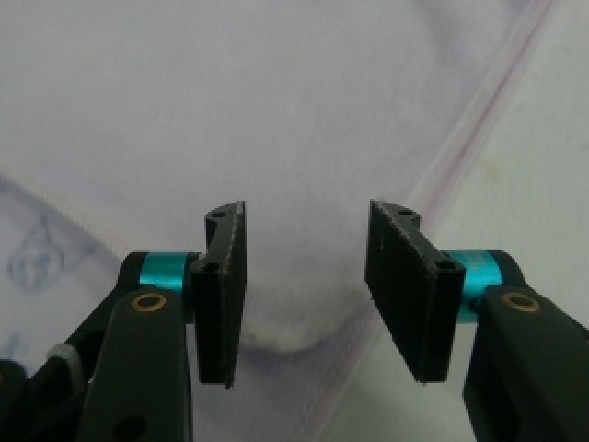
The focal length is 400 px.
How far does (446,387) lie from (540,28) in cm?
16.4

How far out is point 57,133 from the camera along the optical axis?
0.549ft

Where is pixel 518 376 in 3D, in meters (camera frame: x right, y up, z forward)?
(0.032, -0.022, 0.059)

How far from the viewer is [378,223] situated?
99mm

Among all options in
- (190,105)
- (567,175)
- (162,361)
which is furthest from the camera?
(190,105)

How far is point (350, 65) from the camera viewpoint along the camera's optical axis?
178mm

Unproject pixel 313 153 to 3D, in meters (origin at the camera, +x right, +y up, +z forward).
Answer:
(0.007, 0.026, 0.155)

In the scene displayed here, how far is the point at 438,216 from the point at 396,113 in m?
0.049

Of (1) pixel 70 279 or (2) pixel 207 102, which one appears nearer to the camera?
(1) pixel 70 279

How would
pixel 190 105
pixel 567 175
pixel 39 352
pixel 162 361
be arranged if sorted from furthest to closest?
pixel 190 105 → pixel 567 175 → pixel 39 352 → pixel 162 361

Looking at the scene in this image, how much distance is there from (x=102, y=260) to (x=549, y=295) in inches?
5.65

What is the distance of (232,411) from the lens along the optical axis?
4.34 inches

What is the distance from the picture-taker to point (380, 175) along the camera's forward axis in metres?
0.148

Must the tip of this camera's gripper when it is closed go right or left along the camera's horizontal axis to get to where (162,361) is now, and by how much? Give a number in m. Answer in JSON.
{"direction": "left", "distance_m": 0.019}

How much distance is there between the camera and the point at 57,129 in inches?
6.64

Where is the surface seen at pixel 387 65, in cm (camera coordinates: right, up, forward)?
(4.0, 6.8, 17.8)

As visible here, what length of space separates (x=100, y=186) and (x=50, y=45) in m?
0.107

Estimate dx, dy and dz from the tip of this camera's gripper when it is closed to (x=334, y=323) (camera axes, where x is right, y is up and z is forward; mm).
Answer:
(11, -24, 9)

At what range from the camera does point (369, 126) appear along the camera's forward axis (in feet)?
0.526

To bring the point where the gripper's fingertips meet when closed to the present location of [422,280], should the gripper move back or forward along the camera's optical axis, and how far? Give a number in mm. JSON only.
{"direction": "back", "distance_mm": 37}

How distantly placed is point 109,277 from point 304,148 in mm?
85

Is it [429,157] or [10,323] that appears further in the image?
[429,157]

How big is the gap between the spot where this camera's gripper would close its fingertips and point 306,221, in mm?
28

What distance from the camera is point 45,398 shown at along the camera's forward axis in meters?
0.058

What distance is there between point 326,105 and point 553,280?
0.331ft

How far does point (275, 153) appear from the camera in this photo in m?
0.156

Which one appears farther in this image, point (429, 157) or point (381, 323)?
point (429, 157)
